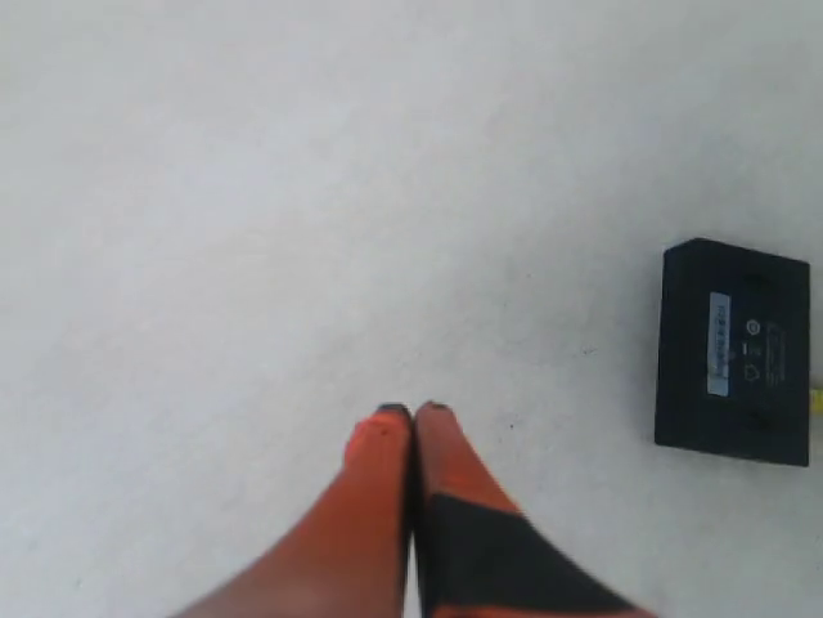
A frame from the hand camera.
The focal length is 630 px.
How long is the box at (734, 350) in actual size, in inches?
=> 3.2 inches end to end.
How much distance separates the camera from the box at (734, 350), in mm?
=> I'd estimate 244 millimetres.
